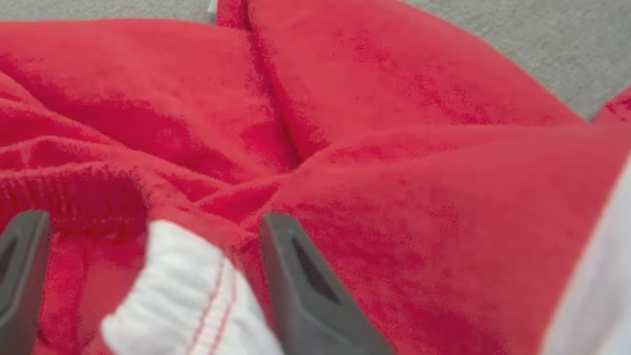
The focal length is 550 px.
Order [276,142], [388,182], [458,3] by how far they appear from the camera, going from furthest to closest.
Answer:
[458,3] → [276,142] → [388,182]

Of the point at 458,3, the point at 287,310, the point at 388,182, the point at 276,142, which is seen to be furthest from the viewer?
the point at 458,3

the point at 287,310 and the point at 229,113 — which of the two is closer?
the point at 287,310

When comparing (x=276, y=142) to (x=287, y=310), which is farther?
(x=276, y=142)

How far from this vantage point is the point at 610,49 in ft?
0.81

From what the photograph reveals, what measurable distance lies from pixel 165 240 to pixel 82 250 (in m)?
0.04

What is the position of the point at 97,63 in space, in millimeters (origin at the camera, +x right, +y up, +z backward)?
(-64, 34, -154)

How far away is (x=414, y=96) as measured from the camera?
161 millimetres

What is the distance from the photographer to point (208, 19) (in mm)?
231

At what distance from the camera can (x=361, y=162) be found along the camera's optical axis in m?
0.12

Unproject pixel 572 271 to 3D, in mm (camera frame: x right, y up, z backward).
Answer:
(39, -15, -98)

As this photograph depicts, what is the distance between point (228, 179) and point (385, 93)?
0.05m

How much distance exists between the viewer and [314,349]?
7.9cm

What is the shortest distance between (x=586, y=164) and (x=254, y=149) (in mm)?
75

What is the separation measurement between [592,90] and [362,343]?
0.600 feet

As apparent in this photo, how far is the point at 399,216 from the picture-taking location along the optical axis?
108 millimetres

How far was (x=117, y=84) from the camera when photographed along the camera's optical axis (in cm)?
14.9

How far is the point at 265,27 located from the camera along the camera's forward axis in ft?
0.57

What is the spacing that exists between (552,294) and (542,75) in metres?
0.15

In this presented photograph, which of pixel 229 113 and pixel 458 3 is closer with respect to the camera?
pixel 229 113

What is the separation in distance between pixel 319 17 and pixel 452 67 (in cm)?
4.1

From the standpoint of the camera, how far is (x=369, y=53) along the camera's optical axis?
16.9 cm

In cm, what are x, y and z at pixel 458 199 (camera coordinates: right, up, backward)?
(2.4, -0.4, -10.7)
